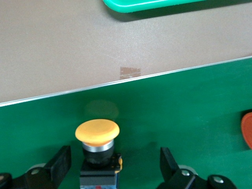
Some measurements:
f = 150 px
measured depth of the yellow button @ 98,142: 13.1 cm
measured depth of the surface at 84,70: 21.5 cm
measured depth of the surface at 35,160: 15.8 cm
